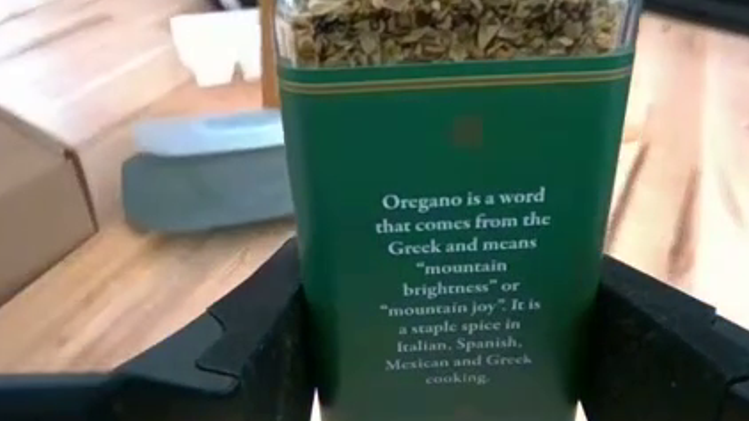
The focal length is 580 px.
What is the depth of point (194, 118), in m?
0.311
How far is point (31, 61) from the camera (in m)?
0.387
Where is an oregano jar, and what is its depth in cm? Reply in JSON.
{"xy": [453, 150], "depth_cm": 6.9}
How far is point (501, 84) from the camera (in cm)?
6.6
